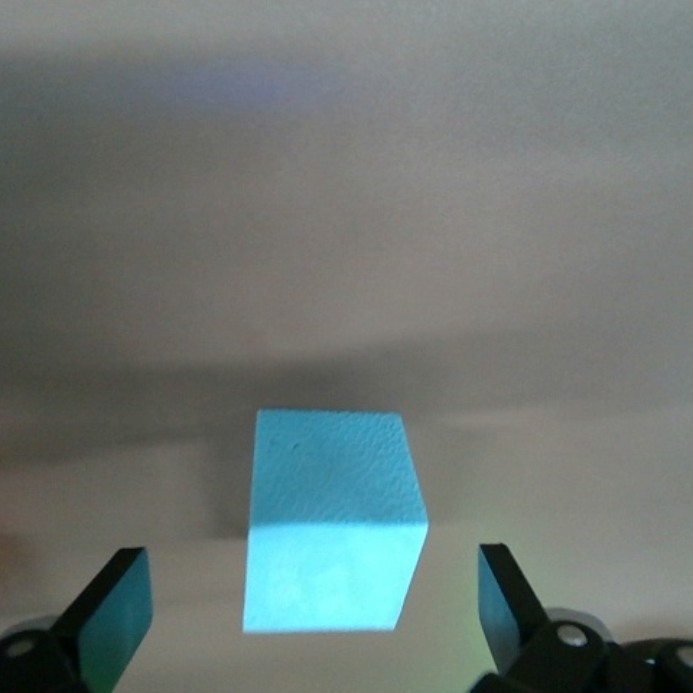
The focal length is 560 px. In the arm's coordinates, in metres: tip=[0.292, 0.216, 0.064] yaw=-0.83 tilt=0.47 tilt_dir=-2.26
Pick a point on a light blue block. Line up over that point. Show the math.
Light blue block: pixel (332, 521)
Where the gripper would land: (314, 505)
Gap right in the image ≈ 0.006 m
Gap up in the image ≈ -0.003 m
Image right, in the arm's axes = (cos(yaw), sin(yaw)) = (cos(-0.83), sin(-0.83)) = (0.675, -0.738)
Image up, in the arm's axes = (-sin(yaw), cos(yaw)) = (0.738, 0.675)
Move = gap right · image right + gap up · image up = 0.006 · (0.675, -0.738) + (-0.003) · (0.738, 0.675) = (0.002, -0.006) m
Goal = tip + move = (0.292, 0.216) + (0.002, -0.006) = (0.294, 0.210) m
Length of the move = √(0.002² + (-0.006)²) = 0.006 m
Lined up to begin with (within 0.02 m)? 0.006 < 0.02, so yes
